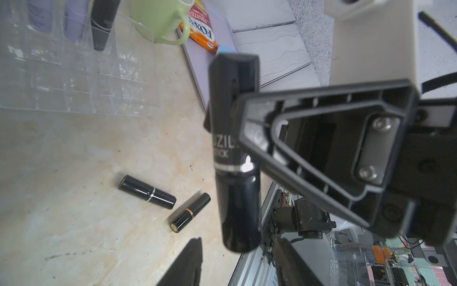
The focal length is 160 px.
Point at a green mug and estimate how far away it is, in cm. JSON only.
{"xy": [159, 15], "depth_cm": 26.7}
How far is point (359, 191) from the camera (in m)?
0.072
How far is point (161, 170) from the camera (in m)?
0.258
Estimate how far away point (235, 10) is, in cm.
56.0
